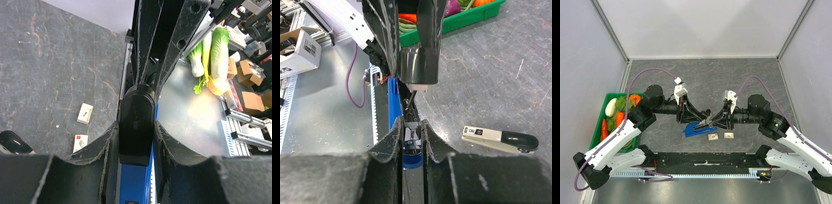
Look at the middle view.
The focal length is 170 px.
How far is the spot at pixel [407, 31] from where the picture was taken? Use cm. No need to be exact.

56 cm

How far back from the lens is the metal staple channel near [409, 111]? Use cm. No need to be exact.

15 cm

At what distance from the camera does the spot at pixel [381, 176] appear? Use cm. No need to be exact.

5 cm

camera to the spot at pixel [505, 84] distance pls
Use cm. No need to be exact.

44 cm

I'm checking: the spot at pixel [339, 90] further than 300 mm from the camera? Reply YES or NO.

YES

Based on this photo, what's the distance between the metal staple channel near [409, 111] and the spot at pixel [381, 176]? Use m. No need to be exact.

0.10 m

